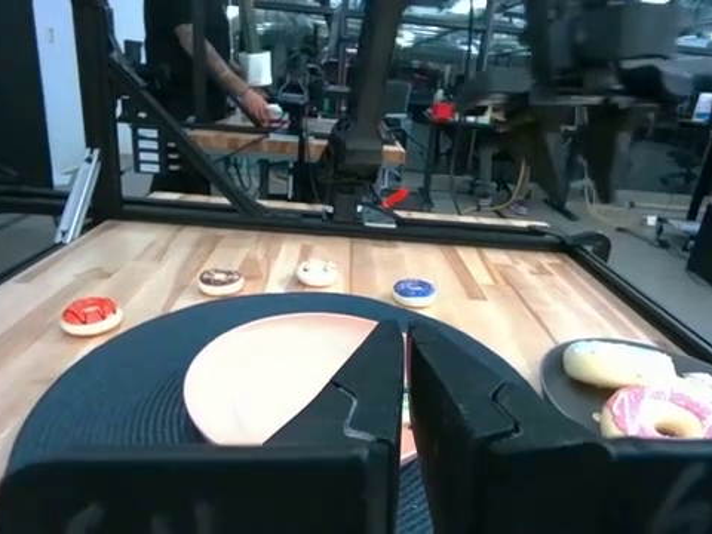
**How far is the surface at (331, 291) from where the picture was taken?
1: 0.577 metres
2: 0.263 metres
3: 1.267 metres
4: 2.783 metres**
1

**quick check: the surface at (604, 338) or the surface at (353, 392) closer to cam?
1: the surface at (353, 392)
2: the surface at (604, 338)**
1

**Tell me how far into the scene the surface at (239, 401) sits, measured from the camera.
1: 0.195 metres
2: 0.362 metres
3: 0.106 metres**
2

